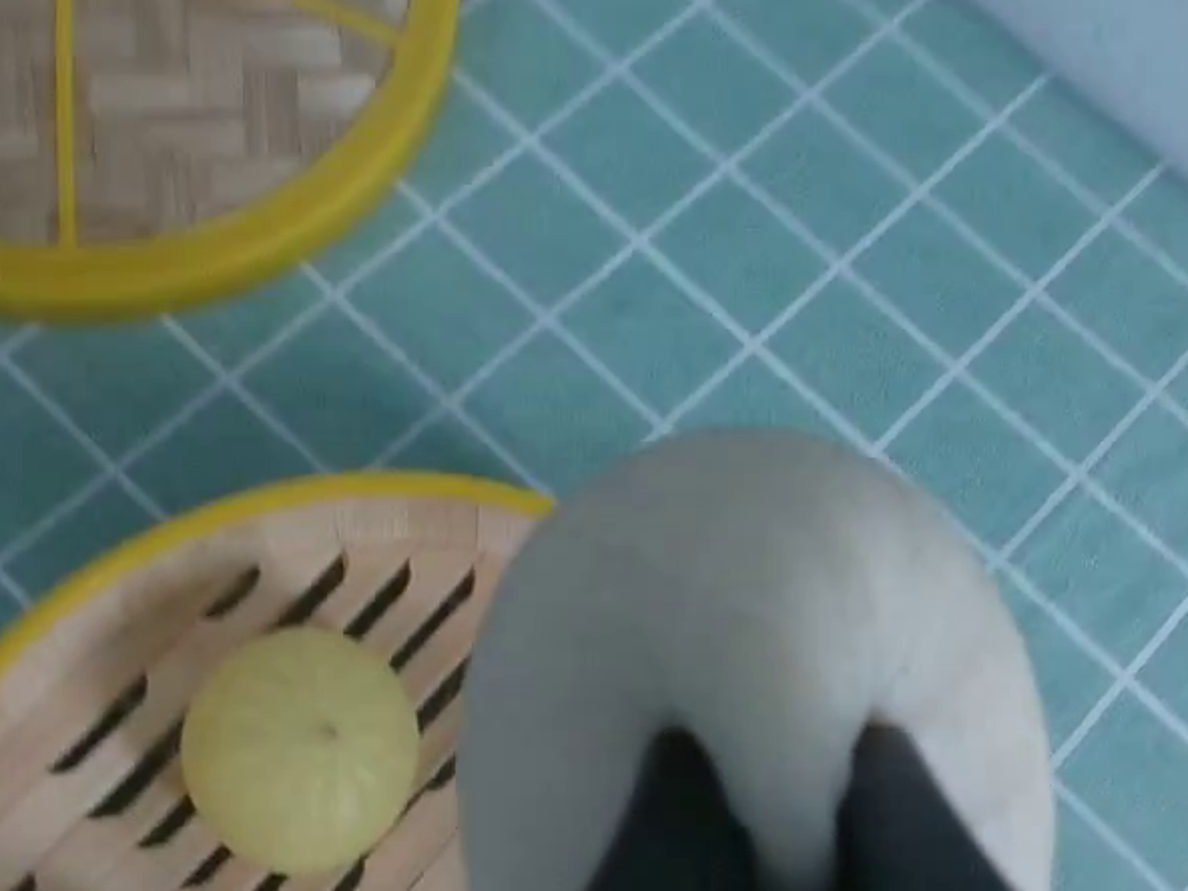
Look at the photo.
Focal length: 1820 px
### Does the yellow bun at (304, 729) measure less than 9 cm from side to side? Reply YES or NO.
YES.

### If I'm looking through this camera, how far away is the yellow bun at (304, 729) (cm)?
42.2

